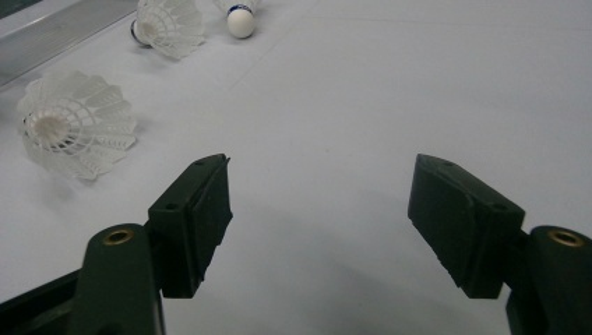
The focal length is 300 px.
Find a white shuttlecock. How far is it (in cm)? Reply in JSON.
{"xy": [77, 127], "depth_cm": 18.1}
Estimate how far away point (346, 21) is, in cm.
28.9
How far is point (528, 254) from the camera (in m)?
0.063
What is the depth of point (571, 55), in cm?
20.8
